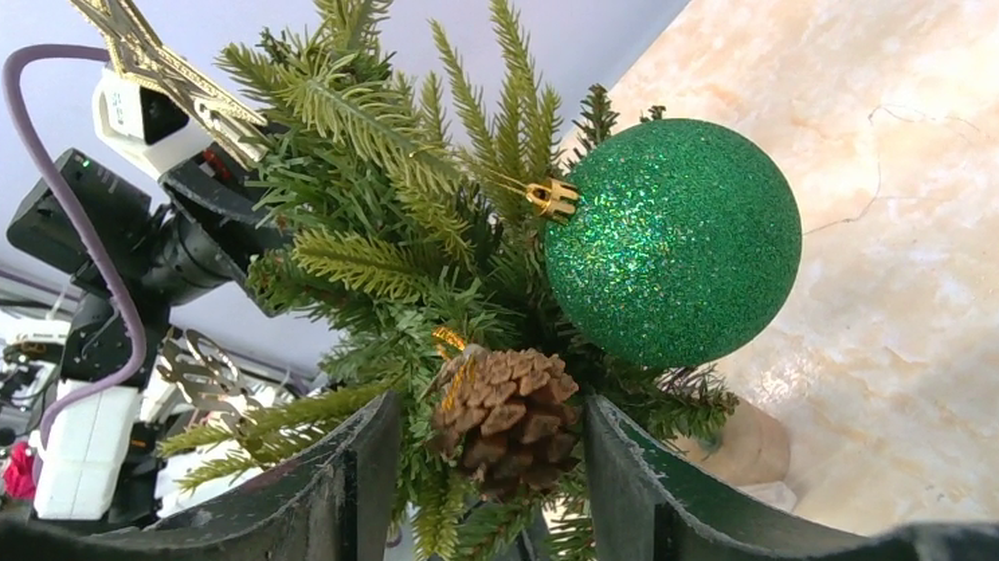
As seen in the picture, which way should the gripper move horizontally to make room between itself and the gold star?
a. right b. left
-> a
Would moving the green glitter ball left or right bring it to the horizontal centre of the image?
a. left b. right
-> a
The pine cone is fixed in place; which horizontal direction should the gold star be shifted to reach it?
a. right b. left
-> a
